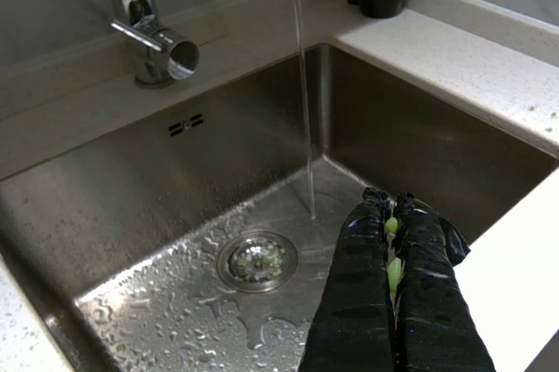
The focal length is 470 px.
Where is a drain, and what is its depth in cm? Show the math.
Position in the image: (258, 258)
Endpoints: (217, 261), (297, 261)
Size in pixels = 297 - 217 = 80 px
Physical size ≈ 11.7 cm
Distance from the camera = focal length · physical size / size in pixels = 470 · 11.7 / 80 = 68.7 cm
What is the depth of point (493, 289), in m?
0.388
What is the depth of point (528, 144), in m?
0.551
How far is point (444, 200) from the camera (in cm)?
69.6
